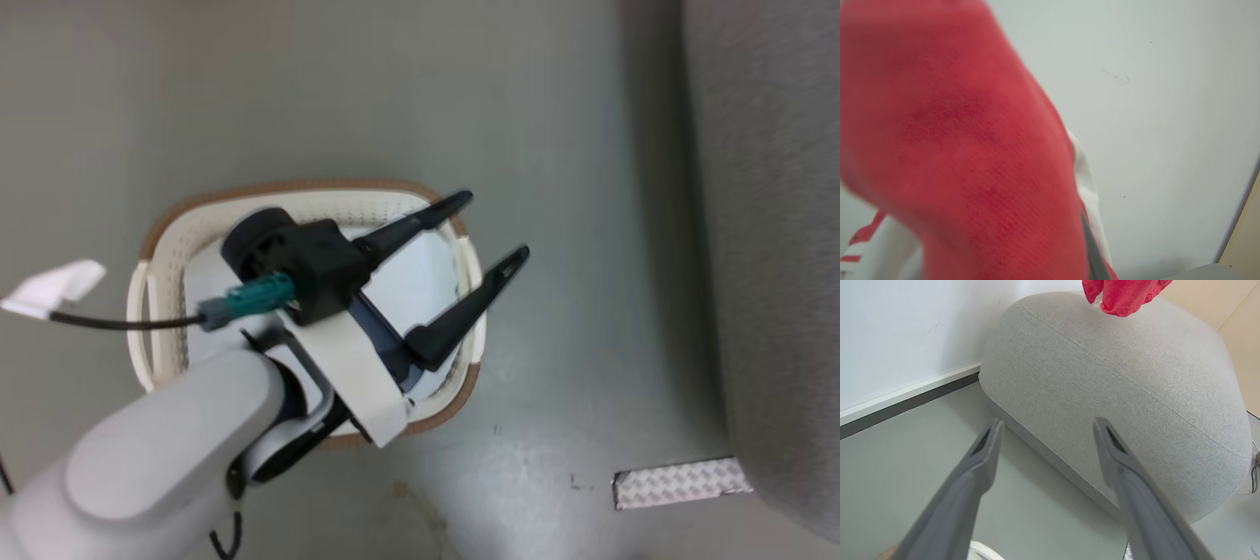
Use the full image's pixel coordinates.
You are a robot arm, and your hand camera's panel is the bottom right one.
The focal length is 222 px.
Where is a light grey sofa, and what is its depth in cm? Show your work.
Position in the image: (1114, 384)
Endpoints: (1018, 300), (1239, 488)
Apparent size = √((1239 - 1018)² + (488 - 300)²) = 290 px
Real size ≈ 52.8 cm
Distance = focal length × real size / apparent size = 222 × 52.8 / 290 = 40.4 cm
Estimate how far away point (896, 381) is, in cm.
48.6
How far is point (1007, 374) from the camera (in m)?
0.471
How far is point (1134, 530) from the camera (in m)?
0.064
